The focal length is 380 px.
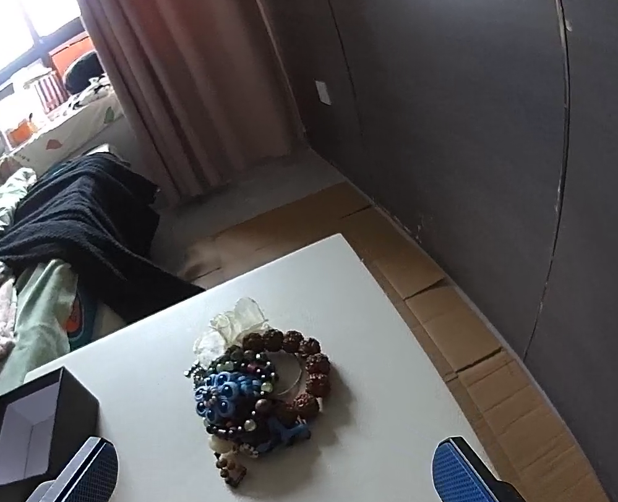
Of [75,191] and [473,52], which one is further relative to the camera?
[75,191]

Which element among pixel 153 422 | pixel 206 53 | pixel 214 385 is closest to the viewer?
pixel 214 385

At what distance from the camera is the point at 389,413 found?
0.778 ft

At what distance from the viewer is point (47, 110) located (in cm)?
185.8

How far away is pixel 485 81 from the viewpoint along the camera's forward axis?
1.733ft

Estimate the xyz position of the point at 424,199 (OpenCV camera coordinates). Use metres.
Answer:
(0.287, -0.136, 0.920)

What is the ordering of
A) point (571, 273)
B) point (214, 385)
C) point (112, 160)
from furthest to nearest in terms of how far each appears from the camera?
point (112, 160) → point (571, 273) → point (214, 385)

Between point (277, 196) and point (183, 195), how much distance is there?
1.480 feet

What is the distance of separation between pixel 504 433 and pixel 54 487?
0.720m

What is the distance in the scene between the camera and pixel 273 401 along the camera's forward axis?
0.255 m

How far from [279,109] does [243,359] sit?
1496mm

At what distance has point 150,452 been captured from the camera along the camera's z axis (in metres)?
0.255

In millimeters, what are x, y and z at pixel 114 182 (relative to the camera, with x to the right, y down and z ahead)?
(-612, -246, 1106)

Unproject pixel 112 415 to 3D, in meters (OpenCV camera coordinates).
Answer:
(-0.183, 0.147, 0.295)

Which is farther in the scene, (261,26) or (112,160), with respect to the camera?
(261,26)

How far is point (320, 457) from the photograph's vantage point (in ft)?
0.737

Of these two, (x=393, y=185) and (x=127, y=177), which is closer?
(x=393, y=185)

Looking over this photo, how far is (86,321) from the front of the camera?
0.688 metres

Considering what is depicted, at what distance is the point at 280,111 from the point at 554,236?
1333mm

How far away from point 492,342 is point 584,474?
13.76 inches

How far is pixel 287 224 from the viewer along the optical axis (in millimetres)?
1329

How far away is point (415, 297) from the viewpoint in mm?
905

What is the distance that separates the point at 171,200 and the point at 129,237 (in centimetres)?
55.2
